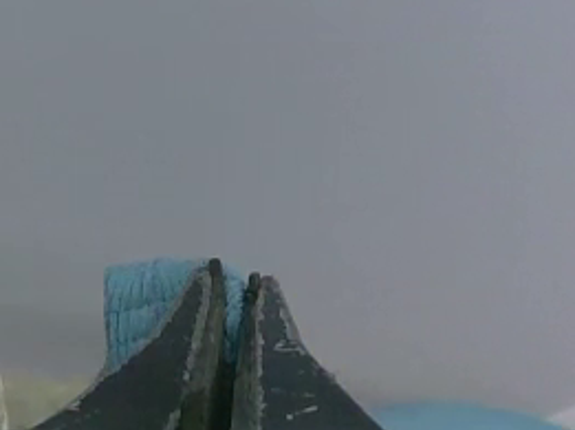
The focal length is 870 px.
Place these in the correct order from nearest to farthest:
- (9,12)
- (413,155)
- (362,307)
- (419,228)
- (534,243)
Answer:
1. (9,12)
2. (413,155)
3. (419,228)
4. (534,243)
5. (362,307)

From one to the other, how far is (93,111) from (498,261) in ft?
1.058

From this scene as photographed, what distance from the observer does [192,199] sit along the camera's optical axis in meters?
0.490

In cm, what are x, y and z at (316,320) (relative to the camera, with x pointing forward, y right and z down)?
(64.7, 2.1, 7.8)

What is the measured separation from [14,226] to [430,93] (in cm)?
24.2

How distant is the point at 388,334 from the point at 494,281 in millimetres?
98

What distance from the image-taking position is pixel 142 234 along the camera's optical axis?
51.1 cm

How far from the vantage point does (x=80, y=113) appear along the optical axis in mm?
414

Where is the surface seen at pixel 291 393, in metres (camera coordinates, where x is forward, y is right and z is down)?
(0.092, 0.000, 0.019)

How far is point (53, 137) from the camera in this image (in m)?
0.427

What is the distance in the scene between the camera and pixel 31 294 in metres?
0.552

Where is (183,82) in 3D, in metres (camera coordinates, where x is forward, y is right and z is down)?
(0.406, -0.049, -0.063)

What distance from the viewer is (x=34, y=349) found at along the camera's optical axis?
616 millimetres

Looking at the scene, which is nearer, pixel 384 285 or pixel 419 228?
pixel 419 228

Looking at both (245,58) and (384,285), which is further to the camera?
(384,285)

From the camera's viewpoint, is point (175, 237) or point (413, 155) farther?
point (175, 237)

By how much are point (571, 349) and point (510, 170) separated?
1.082 feet

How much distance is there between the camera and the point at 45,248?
20.07 inches

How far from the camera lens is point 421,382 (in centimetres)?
79.1

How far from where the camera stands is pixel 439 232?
56.4 centimetres

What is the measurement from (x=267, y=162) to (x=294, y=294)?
16.1 cm

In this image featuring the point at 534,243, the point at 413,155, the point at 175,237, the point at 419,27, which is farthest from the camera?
the point at 534,243

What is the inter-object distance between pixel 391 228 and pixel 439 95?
0.418 ft
